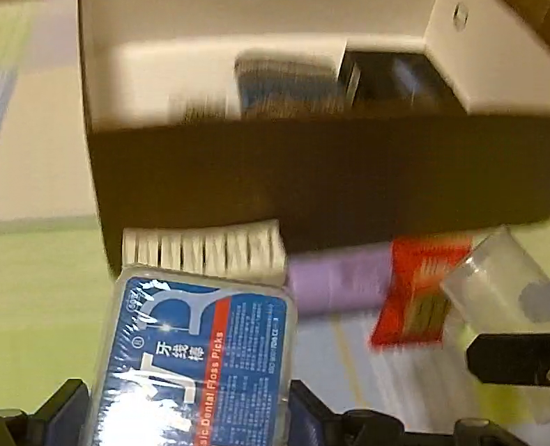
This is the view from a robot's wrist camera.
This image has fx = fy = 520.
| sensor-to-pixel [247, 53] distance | 44.9 centimetres |
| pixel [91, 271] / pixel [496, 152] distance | 25.2 centimetres |
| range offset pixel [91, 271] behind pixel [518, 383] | 13.7 centimetres |
